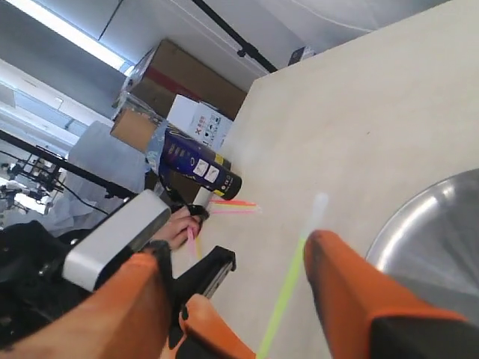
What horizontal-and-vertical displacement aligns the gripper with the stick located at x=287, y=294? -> Right by 66 millimetres, down by 258 millimetres
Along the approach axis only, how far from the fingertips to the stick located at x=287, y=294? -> 295 millimetres
